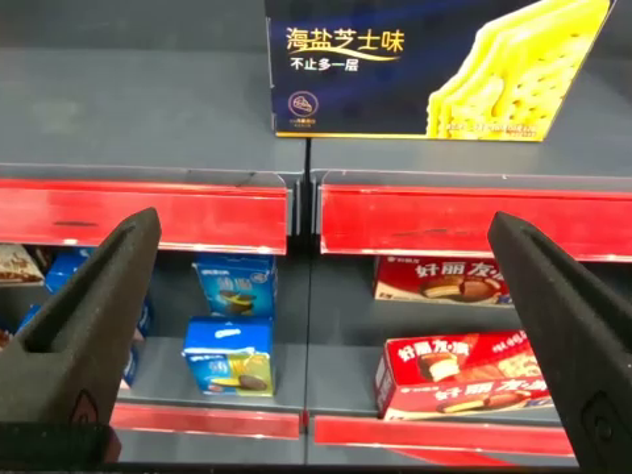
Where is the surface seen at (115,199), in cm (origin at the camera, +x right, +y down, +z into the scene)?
(-11.6, -2.2, 24.1)

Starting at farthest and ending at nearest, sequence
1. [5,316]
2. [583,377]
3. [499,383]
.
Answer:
[5,316], [499,383], [583,377]

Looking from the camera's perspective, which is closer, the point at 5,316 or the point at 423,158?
the point at 423,158

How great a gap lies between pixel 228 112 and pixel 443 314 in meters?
0.470

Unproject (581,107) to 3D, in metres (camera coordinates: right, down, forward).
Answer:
(0.170, -0.083, 0.281)

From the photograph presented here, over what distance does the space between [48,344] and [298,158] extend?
190 mm

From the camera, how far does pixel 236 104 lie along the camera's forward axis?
0.283m

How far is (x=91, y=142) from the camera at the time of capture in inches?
10.19

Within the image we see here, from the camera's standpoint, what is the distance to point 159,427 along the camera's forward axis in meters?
0.561

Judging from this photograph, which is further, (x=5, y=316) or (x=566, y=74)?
(x=5, y=316)

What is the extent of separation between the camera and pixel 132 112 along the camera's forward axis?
27.7cm

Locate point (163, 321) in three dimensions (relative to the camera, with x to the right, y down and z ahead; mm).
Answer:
(-219, 122, 606)

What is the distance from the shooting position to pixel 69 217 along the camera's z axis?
24.6cm

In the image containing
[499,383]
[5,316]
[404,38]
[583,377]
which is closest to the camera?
[583,377]

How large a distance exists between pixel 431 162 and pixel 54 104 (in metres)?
0.252

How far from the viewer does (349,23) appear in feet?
0.684

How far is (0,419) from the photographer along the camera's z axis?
6.1 centimetres

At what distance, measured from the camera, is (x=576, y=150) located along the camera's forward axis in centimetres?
25.5

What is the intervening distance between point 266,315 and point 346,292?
128 millimetres

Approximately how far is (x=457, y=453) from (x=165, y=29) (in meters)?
0.584

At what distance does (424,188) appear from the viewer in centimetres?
23.7

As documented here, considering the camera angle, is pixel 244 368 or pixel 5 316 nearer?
pixel 244 368

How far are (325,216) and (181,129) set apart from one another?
0.109 metres
